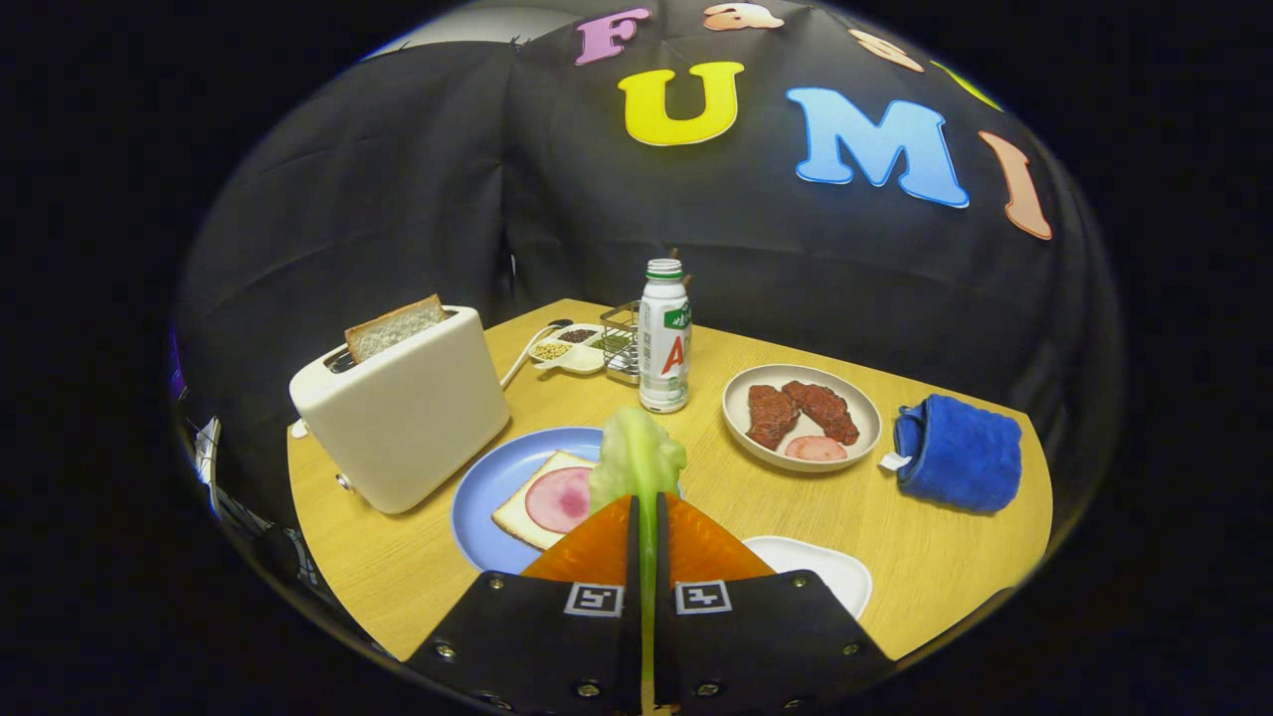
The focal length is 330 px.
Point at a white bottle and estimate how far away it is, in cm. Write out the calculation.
Position in the image: (664, 304)
Edges: (637, 335), (689, 335)
Apparent size = 689 - 637 = 52 px
Actual size ~ 5.9 cm
Depth = focal length * actual size / apparent size = 330 * 5.9 / 52 = 37.4 cm
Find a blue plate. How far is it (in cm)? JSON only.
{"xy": [497, 475], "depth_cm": 29.6}
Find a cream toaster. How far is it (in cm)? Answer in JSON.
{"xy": [404, 411], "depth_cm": 23.2}
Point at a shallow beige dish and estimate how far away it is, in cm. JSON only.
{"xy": [780, 374], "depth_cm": 46.0}
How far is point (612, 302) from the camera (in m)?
0.82
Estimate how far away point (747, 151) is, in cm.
47.9
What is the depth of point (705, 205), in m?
0.58
